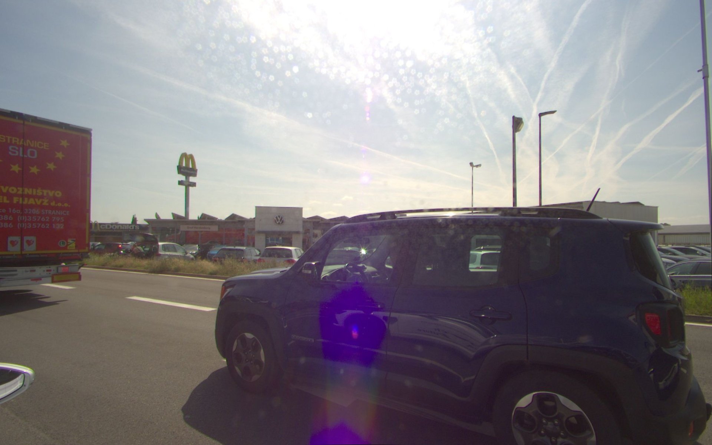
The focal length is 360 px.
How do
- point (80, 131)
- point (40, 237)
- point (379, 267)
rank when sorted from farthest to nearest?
point (80, 131) → point (40, 237) → point (379, 267)

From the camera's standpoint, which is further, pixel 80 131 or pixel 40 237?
pixel 80 131

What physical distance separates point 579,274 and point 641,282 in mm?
297

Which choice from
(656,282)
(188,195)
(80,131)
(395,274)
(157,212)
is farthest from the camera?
(188,195)

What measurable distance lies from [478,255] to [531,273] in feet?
1.16

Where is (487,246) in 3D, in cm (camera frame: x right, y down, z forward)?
(90, 11, 251)

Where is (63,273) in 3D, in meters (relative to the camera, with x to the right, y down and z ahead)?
(-6.85, 1.00, 8.51)

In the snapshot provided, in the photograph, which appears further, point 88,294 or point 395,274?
point 88,294

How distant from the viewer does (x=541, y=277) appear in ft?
7.32

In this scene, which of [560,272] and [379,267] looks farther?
[379,267]

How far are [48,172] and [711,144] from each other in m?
14.2

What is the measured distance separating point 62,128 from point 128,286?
14.6ft

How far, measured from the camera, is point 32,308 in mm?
7506

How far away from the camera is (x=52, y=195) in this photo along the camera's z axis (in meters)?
8.21

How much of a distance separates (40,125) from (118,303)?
4120 millimetres

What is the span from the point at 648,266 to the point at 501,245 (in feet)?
2.59

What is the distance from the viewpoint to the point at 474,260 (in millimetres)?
2545

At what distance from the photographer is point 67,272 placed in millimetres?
8594

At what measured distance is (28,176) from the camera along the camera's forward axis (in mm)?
7843

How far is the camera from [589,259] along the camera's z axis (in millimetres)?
2155

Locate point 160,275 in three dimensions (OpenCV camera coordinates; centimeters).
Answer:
(-719, 164, 1335)

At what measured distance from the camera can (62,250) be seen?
8.36 m

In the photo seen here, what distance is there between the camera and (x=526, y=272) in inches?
90.6
